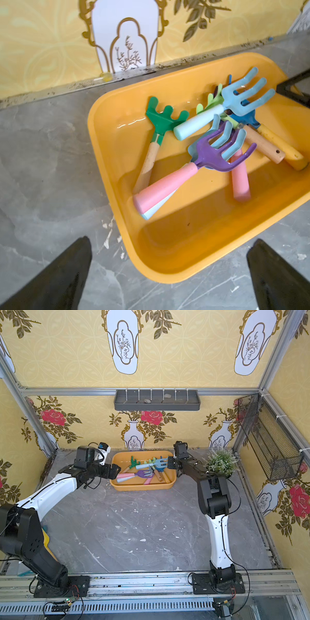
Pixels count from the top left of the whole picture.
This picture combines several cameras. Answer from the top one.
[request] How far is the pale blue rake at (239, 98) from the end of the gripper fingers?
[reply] 30.6 cm in a straight line.
